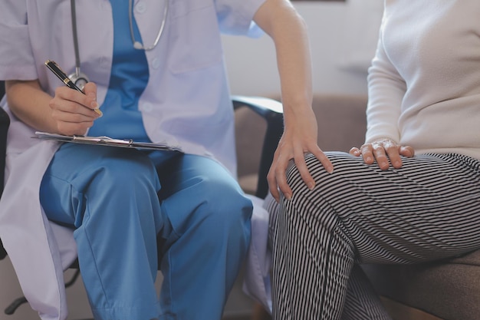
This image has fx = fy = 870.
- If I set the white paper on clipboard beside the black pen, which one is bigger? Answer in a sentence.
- The white paper on clipboard comes out bigger.
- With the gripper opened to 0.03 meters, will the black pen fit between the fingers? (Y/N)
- Y
